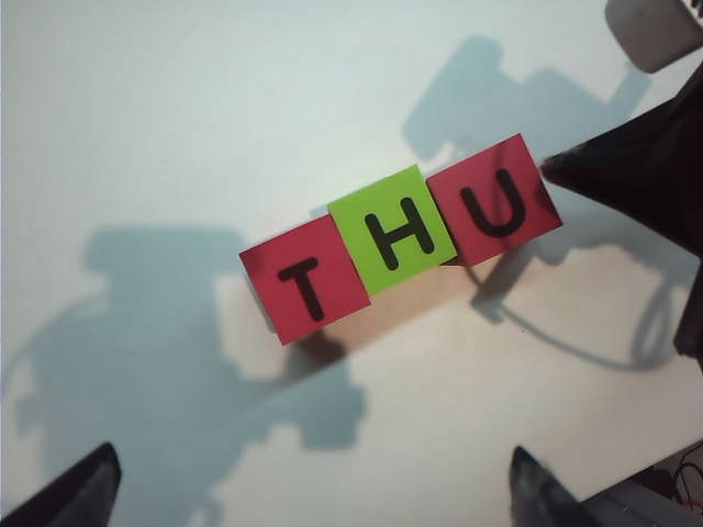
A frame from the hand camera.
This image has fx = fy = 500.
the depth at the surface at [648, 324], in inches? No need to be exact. 12
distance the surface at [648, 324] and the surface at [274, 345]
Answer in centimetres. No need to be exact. 23
